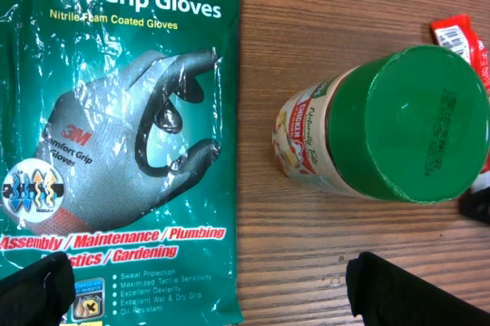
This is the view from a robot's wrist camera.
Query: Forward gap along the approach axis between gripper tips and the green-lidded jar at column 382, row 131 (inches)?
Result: 1.5
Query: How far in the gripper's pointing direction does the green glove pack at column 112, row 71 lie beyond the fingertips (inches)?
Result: 3.5
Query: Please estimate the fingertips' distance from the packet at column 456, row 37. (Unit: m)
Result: 0.259
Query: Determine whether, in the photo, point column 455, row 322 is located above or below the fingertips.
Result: below
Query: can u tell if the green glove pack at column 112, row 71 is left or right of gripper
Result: left
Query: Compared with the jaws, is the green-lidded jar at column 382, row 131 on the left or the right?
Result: right
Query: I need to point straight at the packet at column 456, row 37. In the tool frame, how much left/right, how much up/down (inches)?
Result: right 7.3 and up 2.4
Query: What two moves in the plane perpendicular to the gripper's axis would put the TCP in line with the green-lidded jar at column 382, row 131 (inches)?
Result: right 2.6 and up 1.3
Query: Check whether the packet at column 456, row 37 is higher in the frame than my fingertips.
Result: yes
